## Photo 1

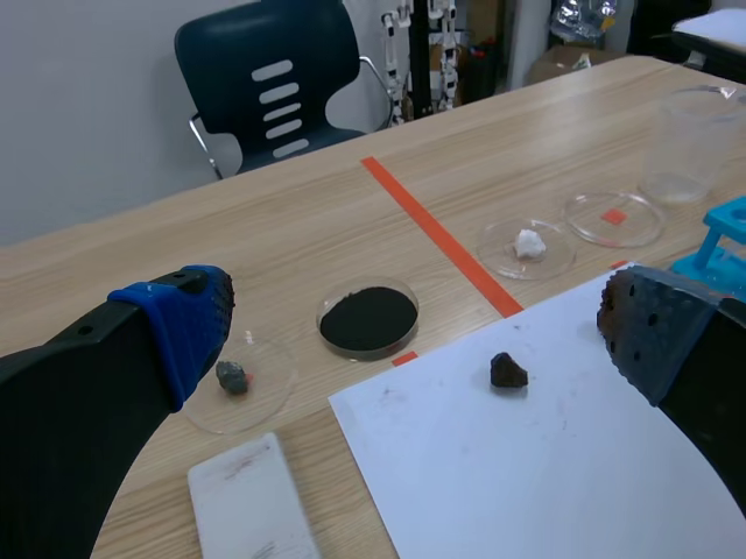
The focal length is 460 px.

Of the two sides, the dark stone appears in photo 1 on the right.
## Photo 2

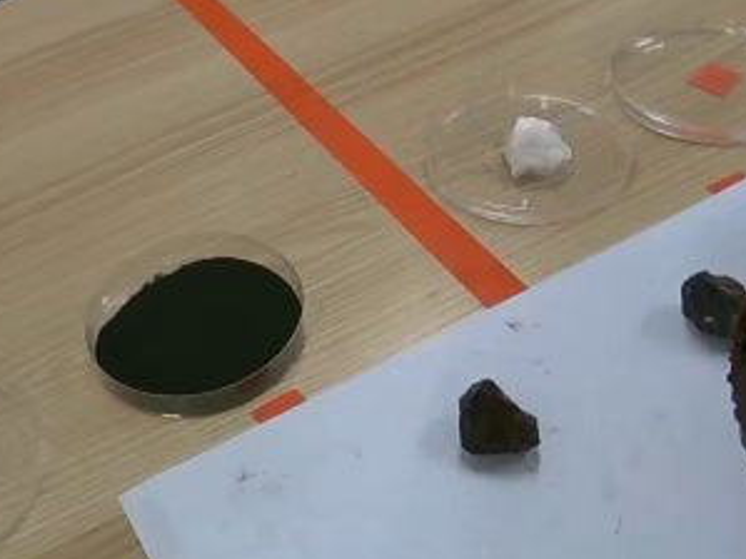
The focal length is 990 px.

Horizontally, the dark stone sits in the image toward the right.
